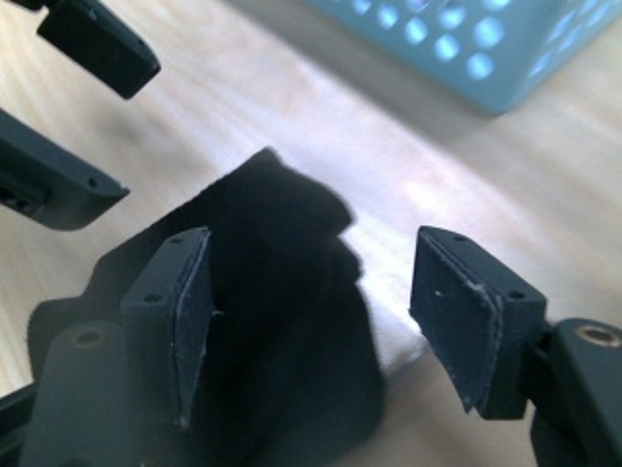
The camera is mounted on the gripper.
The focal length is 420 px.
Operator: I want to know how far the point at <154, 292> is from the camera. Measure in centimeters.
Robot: 6.8 centimeters
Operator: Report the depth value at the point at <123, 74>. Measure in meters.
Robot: 0.163 meters
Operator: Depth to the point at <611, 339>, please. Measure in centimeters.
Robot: 6.7 centimeters
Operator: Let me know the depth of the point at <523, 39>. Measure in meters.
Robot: 0.138 meters
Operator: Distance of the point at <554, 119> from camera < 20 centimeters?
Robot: yep
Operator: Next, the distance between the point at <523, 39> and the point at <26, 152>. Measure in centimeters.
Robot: 14.8 centimeters
